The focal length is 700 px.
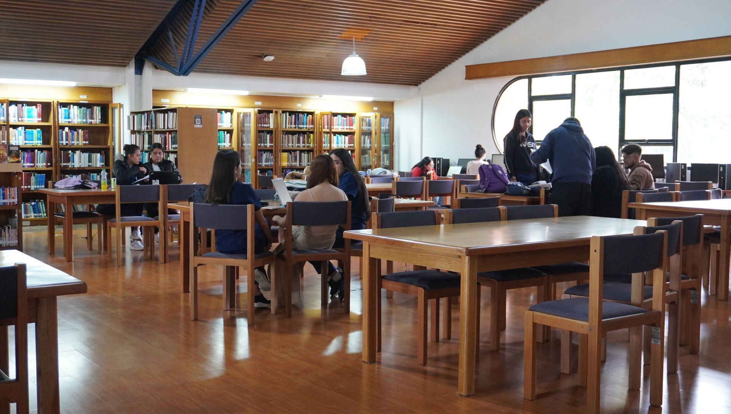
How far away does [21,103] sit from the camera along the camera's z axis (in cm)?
1048

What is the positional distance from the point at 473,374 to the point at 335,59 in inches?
374

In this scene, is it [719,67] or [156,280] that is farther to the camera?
[719,67]

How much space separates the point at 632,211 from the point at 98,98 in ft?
28.0

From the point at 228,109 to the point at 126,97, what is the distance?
1797 mm

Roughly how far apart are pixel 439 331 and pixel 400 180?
3869 millimetres

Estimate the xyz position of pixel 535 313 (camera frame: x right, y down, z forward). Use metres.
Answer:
(0.72, 0.45, 2.93)

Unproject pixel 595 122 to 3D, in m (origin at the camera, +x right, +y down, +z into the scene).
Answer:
(3.62, -1.33, 10.96)

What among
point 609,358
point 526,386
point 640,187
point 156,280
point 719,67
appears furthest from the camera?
point 719,67

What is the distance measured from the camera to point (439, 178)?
37.1ft

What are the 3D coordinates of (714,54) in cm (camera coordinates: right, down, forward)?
(454, -198, 905)

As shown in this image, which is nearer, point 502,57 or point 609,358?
point 609,358

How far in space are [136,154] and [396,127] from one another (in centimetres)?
747

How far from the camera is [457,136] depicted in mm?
13000

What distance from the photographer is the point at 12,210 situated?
23.0 ft

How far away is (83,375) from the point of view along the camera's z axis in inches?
130

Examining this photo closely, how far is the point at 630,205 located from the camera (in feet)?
17.7

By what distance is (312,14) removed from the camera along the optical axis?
400 inches

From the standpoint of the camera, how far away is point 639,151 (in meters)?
6.96

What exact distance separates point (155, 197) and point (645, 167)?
4864 mm

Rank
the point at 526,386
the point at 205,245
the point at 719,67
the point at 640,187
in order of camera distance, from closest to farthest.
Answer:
the point at 526,386, the point at 205,245, the point at 640,187, the point at 719,67

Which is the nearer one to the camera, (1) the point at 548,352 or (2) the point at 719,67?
(1) the point at 548,352

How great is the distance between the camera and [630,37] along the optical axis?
10.2m
